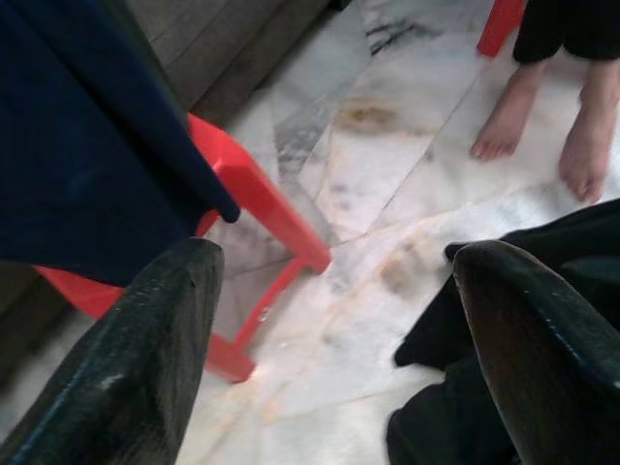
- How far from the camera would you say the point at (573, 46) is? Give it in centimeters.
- About 64.7 centimeters.
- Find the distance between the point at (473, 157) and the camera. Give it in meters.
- Approximately 0.839 meters.
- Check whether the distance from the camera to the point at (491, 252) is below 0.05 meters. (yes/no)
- No.
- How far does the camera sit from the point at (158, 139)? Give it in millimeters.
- Roughly 306 millimeters from the viewpoint.
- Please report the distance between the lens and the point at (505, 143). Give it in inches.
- I'd say 32.4 inches.
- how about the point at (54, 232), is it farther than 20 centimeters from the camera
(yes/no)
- Yes.
